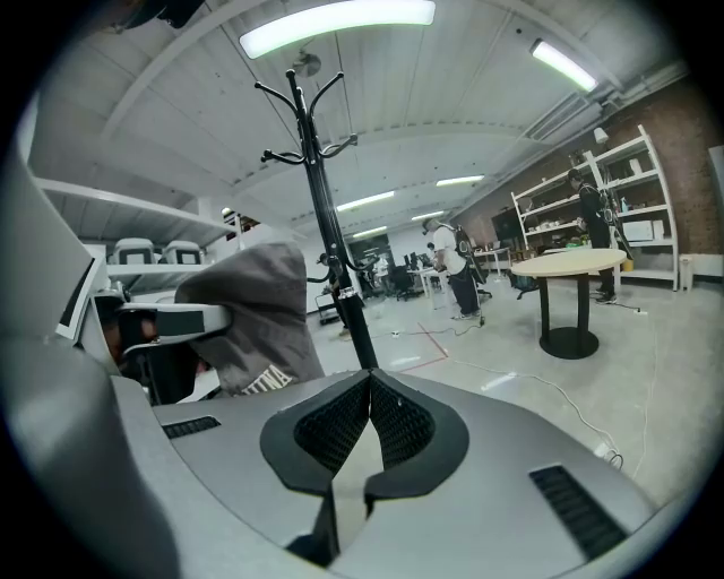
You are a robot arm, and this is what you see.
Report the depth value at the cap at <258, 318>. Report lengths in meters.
Roughly 0.148 meters from the viewpoint.

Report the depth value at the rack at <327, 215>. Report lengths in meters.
Roughly 0.411 meters from the viewpoint.

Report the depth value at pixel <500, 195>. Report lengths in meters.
Roughly 3.387 meters from the viewpoint.

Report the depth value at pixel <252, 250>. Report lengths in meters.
Roughly 0.148 meters from the viewpoint.

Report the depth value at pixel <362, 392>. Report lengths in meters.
Roughly 0.093 meters from the viewpoint.

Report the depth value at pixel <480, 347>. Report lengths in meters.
Roughly 1.496 meters from the viewpoint.

